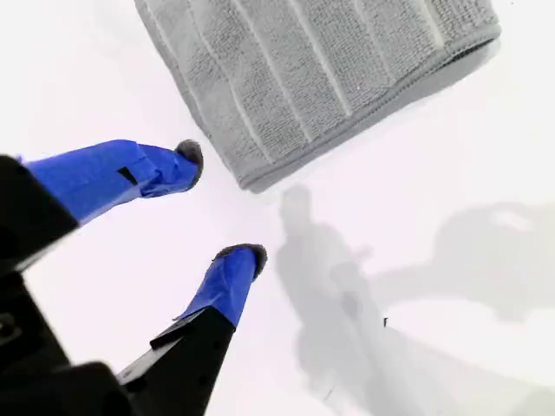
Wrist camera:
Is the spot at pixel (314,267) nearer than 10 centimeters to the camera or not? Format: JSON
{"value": false}
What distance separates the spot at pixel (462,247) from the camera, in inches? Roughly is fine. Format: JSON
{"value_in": 7}
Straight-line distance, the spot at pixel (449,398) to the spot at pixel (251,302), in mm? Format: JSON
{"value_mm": 113}
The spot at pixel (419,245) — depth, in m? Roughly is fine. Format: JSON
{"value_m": 0.19}
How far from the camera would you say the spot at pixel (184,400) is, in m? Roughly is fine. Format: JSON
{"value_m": 0.08}
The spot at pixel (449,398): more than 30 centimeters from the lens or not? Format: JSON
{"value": false}
